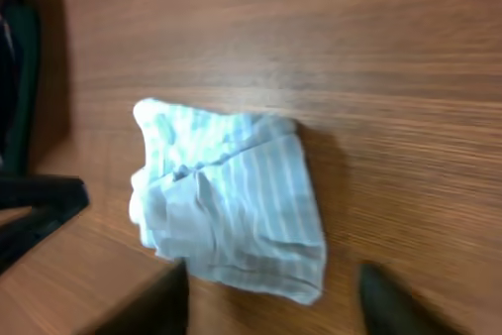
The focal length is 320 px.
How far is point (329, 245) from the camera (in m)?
0.197
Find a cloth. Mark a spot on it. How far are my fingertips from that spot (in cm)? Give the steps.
Where the fingertips would meet: pixel (281, 273), depth ≈ 9.5 cm
Cloth: pixel (224, 210), depth ≈ 21.2 cm
Forward = object depth - fingertip depth = 21.2 - 9.5 = 11.7 cm
Right of the fingertips ≈ -3.8 cm
Down from the fingertips ≈ 0.1 cm
Total distance = √(forward² + right² + down²) = √(11.7² + (-3.8)² + 0.1²) = 12.3 cm
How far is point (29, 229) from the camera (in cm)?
15.7
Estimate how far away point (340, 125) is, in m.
0.197
